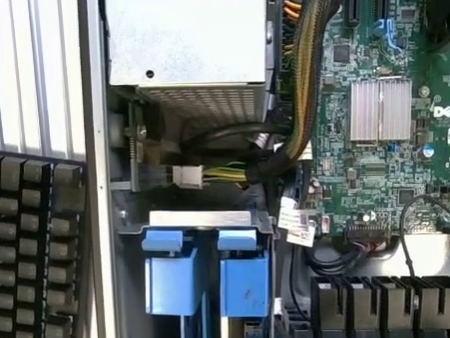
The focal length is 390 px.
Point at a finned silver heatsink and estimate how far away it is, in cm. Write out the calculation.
Location: (379, 102)
Edges: (381, 79), (381, 140)
Size in pixels = 140 - 79 = 61 px
Real size: about 4.5 cm
Depth = focal length * real size / size in pixels = 390 * 4.5 / 61 = 28.8 cm
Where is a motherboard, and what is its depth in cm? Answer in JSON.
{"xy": [426, 113], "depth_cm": 29.4}
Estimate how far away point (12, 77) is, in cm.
32.5
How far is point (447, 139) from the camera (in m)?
0.296
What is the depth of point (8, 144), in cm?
33.2
